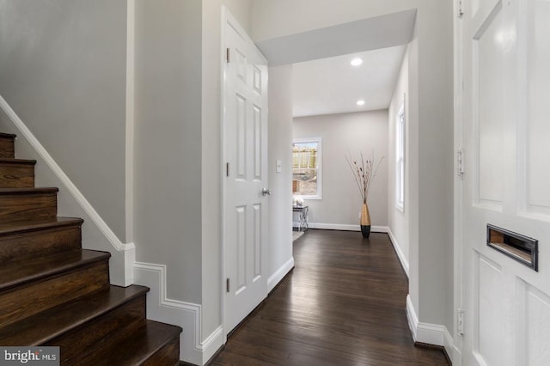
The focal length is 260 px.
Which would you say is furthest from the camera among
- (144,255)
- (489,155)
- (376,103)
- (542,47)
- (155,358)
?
(376,103)

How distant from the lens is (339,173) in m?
5.83

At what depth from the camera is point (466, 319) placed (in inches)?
49.2

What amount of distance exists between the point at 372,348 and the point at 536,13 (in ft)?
5.73

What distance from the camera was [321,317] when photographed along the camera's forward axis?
1965 millimetres

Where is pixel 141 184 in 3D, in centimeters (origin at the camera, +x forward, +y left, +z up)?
(157, 82, -1)

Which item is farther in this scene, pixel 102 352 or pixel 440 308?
pixel 440 308

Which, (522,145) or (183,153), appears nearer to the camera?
(522,145)

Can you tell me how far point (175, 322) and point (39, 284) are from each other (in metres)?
0.67

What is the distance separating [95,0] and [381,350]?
9.34 ft

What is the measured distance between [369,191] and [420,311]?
13.6 ft

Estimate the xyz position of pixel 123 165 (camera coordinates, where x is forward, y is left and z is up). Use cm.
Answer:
(155, 91, 11)

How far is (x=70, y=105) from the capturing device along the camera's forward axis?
1.72 meters

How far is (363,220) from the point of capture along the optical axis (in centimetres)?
496

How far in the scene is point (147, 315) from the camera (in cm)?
153

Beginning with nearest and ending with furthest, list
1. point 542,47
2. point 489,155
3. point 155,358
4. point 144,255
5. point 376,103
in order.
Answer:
point 542,47 → point 489,155 → point 155,358 → point 144,255 → point 376,103

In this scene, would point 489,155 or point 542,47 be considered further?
point 489,155

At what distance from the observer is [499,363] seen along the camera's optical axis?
0.95m

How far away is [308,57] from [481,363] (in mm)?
2272

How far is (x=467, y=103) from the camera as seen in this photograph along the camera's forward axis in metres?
1.22

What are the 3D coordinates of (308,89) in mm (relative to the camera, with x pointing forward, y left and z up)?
(4375, -576, 1581)

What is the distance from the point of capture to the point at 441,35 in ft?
5.17

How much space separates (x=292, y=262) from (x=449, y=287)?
180cm
